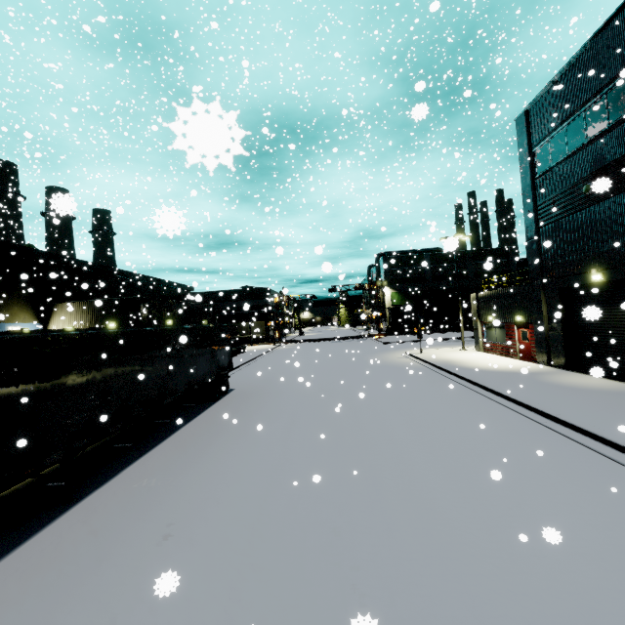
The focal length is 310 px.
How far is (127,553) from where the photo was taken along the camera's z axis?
215 inches

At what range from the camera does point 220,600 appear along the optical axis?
437 centimetres

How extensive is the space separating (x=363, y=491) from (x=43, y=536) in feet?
21.1

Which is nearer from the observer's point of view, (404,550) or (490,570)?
(490,570)

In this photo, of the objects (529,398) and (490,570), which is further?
(529,398)

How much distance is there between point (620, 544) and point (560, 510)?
938mm

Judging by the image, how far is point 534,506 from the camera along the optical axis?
5.93 meters

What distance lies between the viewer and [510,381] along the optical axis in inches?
586

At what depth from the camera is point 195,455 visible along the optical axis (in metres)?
9.46

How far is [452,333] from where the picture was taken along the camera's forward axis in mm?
50406

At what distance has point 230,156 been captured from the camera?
1.64ft

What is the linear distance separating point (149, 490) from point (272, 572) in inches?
171

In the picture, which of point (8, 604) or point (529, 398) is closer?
point (8, 604)

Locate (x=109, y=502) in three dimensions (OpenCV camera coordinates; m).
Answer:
(-4.65, 4.36, 7.17)

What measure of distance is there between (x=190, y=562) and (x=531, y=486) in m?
6.78

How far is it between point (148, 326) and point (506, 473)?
36.4 ft

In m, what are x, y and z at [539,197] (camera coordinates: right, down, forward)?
(12.91, -6.52, 17.77)

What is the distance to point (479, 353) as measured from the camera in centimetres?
2514

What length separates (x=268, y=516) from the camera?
6.21m

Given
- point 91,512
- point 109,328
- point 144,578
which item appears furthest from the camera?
point 109,328

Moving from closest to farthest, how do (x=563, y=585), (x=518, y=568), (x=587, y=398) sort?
1. (x=563, y=585)
2. (x=518, y=568)
3. (x=587, y=398)

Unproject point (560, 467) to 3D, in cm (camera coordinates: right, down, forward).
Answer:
(577, 361, 728)

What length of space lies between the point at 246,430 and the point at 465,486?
7.41 m
